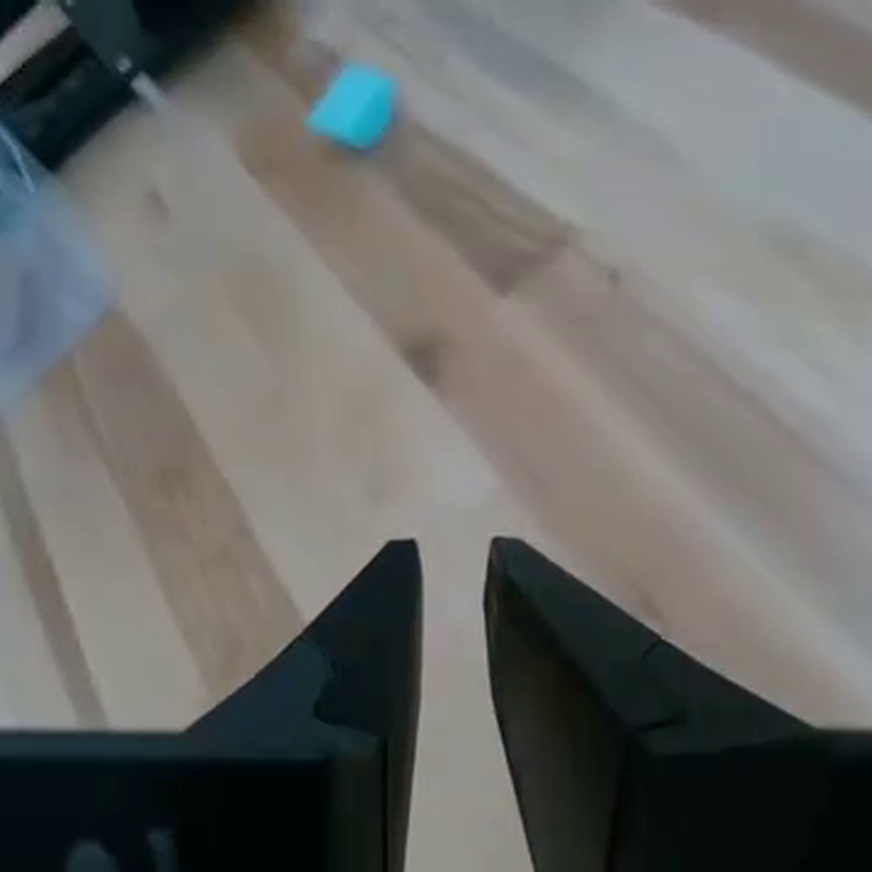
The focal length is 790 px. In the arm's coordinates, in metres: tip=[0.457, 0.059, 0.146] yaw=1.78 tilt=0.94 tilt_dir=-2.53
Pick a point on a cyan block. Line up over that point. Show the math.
Cyan block: pixel (352, 105)
Spot straight below the gripper: (659, 721)
Gap right in the image ≈ -0.085 m
Gap up in the image ≈ 0.263 m
Image right, in the arm's axes = (cos(yaw), sin(yaw)) = (cos(1.78), sin(1.78)) = (-0.208, 0.978)
Image up, in the arm's axes = (-sin(yaw), cos(yaw)) = (-0.978, -0.208)
Move = gap right · image right + gap up · image up = -0.085 · (-0.208, 0.978) + 0.263 · (-0.978, -0.208) = (-0.240, -0.138) m
Target = tip + move = (0.457, 0.059) + (-0.240, -0.138) = (0.217, -0.079) m
Distance to move = √((-0.240)² + (-0.138)²) = 0.277 m
Lined up to begin with (within 0.02 m)? 0.277 ≥ 0.02, so no
